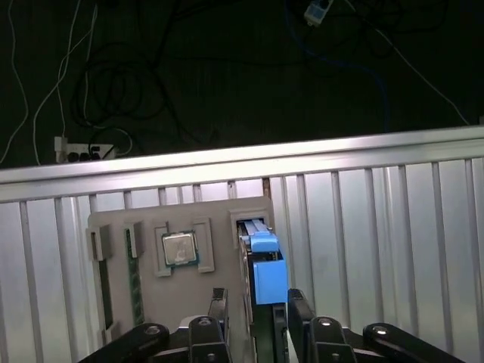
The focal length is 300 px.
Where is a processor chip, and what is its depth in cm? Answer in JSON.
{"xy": [179, 248], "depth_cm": 32.1}
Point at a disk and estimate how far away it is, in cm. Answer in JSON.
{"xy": [265, 272], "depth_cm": 18.4}
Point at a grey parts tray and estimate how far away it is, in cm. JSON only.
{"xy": [219, 215], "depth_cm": 33.3}
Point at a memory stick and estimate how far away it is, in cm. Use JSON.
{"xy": [132, 272], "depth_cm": 31.6}
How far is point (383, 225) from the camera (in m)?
0.346
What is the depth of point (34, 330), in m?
0.340
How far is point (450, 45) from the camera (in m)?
1.174
